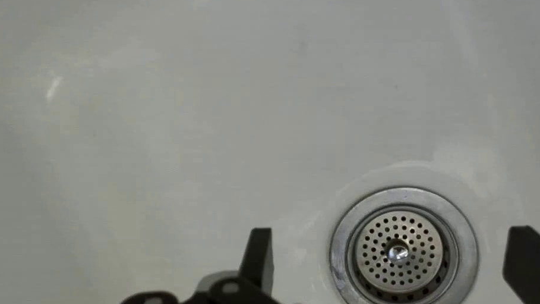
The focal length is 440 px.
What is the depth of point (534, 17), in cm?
29.5
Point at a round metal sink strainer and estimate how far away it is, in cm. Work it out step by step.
Position in the image: (403, 245)
Endpoints: (330, 257), (477, 257)
Size in the image = 477 − 330 = 147 px
Actual size ≈ 11.1 cm
Distance from the camera = focal length × actual size / size in the image = 440 × 11.1 / 147 = 33.2 cm
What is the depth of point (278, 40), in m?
0.313
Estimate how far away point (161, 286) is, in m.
0.352
